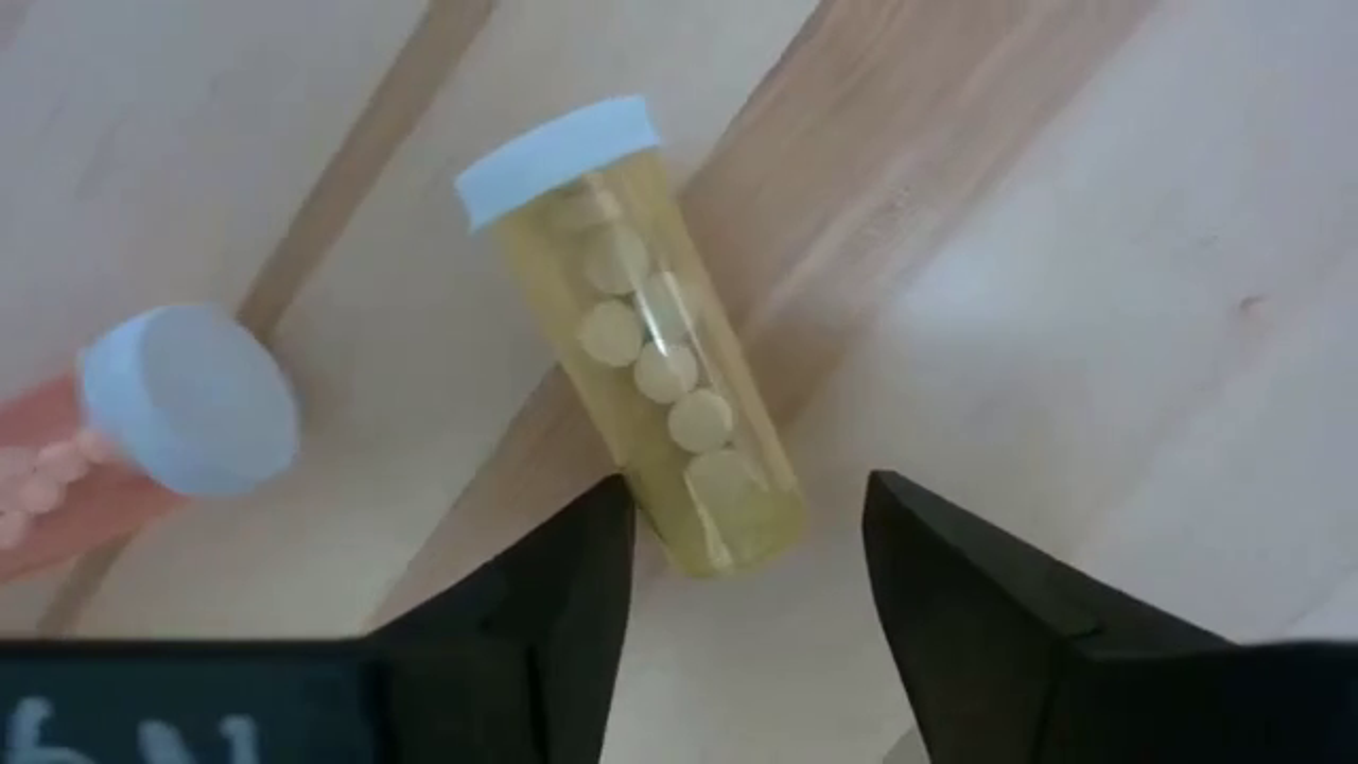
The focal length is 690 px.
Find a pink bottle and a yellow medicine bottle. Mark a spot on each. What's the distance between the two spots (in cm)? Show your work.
Pink bottle: at (51, 478), depth ~ 10.1 cm
Yellow medicine bottle: at (635, 338), depth ~ 8.7 cm
Offset in the image plane ~ 9.0 cm
Depth offset = 10.1 - 8.7 = 1.4 cm
Straight-line distance = sqrt(offset in the image plane**2 + depth offset**2) = sqrt(9.0**2 + 1.4**2) = 9.1 cm
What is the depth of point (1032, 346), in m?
0.110
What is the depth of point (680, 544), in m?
0.096
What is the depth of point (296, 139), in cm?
9.9
